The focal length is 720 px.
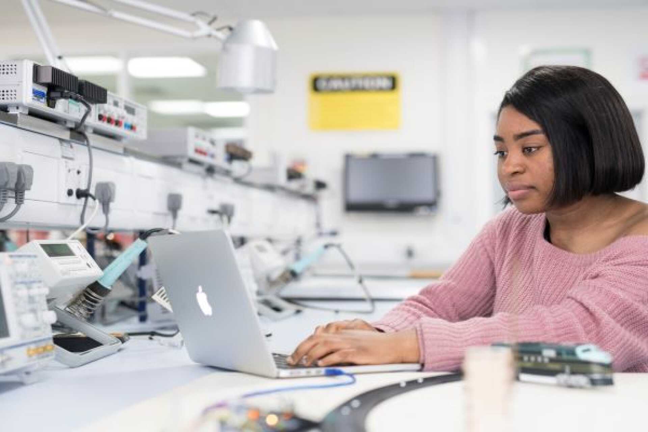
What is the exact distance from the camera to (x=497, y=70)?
18.4 feet

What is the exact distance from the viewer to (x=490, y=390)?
63 cm

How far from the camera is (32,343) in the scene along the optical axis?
3.70ft

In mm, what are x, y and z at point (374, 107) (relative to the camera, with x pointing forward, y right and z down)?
(5734, 407, -866)

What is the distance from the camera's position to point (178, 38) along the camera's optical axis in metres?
5.80

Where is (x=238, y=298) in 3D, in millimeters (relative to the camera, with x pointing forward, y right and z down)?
(1115, -133, 128)

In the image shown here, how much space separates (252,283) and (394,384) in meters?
1.19

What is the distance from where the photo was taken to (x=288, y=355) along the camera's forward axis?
1292 millimetres

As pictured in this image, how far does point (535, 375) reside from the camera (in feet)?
3.51

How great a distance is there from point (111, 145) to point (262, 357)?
1014mm

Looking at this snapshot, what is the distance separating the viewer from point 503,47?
561cm

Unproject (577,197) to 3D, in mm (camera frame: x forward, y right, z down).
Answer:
(1359, 482, -36)

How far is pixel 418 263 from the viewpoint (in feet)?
18.4

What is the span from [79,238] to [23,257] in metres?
1.33

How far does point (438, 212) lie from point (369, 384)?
4.69 metres

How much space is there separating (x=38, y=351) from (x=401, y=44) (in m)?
4.99

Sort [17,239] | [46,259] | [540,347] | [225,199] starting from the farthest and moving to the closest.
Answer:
[17,239] → [225,199] → [46,259] → [540,347]

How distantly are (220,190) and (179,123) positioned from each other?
26.5 ft

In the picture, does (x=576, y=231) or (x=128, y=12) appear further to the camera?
(x=128, y=12)

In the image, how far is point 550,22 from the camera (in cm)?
559

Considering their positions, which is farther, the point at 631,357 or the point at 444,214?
the point at 444,214

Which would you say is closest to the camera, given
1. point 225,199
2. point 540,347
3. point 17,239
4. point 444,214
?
point 540,347

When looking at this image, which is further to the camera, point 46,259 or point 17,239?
point 17,239
